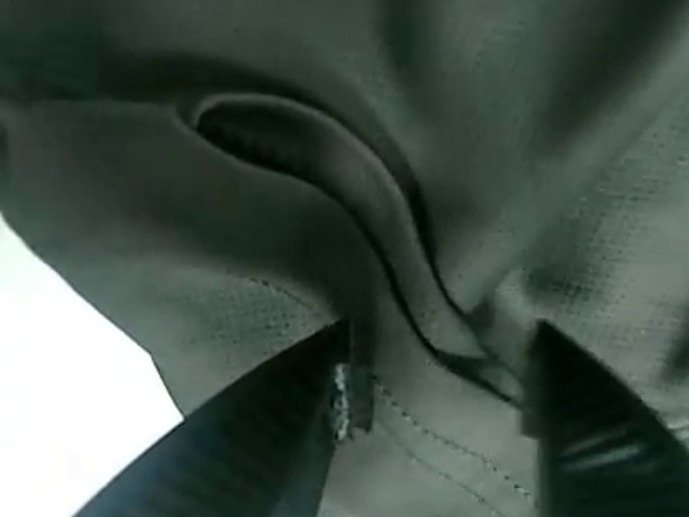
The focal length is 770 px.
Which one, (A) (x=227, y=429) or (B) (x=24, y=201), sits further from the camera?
(B) (x=24, y=201)

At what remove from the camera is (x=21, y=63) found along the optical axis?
0.432 ft

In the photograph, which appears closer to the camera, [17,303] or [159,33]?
[159,33]

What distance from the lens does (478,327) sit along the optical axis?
14.2cm

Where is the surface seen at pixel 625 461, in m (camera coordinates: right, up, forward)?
(0.035, -0.025, 0.095)

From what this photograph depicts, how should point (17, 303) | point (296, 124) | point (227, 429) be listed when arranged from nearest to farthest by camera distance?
point (227, 429)
point (296, 124)
point (17, 303)

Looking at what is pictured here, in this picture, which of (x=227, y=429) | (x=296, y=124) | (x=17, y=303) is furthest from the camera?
(x=17, y=303)

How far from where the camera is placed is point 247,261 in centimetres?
13.7

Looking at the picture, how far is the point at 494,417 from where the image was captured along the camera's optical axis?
0.15 metres

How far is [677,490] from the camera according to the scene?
0.09 meters

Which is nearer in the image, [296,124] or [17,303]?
[296,124]

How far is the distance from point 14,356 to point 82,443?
0.03 metres

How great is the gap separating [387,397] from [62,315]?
0.07 m

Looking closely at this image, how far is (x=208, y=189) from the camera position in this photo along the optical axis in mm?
135

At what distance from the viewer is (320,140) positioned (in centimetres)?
13.0

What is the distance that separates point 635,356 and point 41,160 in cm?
11.0

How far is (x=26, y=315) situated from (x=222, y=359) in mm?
44

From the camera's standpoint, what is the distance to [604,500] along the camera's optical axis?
8.9 cm

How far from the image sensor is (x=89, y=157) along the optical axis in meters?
0.14

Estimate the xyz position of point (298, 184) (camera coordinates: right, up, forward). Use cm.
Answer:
(-0.8, 1.3, 13.4)

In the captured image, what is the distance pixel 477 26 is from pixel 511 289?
47 mm

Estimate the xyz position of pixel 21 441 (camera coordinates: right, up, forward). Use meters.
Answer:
(-0.073, -0.041, 0.183)

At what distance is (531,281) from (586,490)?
5.2 centimetres
